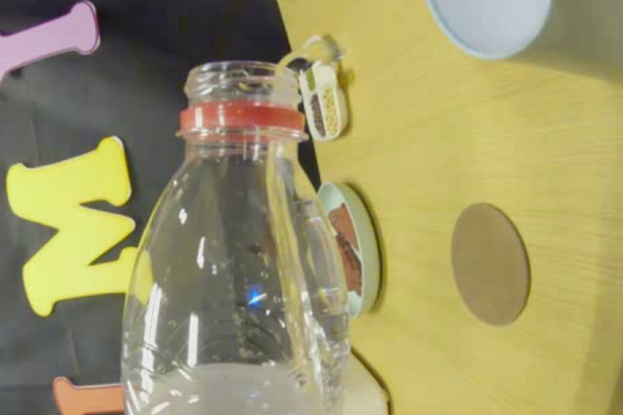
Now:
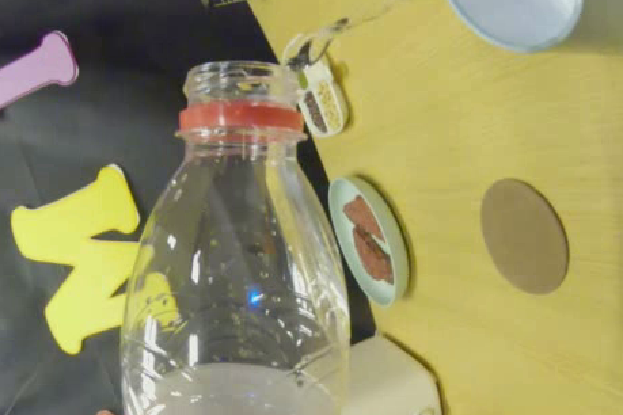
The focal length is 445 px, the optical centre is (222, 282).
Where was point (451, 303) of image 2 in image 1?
[413, 323]
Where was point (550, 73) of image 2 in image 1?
[541, 97]
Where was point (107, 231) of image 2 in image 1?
[98, 200]
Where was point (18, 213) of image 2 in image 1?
[15, 170]
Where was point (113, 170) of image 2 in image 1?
[114, 141]
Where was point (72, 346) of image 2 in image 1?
[43, 308]
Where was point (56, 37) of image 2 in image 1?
[85, 7]
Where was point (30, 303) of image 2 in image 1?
[10, 259]
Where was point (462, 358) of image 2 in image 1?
[415, 381]
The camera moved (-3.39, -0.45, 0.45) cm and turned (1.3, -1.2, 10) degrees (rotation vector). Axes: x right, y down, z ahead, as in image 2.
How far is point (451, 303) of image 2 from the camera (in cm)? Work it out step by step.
Match in image 1: (413, 323)
Lens distortion: too large to triangulate
Depth by eye: about 50.1 cm
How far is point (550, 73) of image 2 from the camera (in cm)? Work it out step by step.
Match in image 1: (541, 97)
Lens distortion: too large to triangulate
Depth by eye: about 19.7 cm
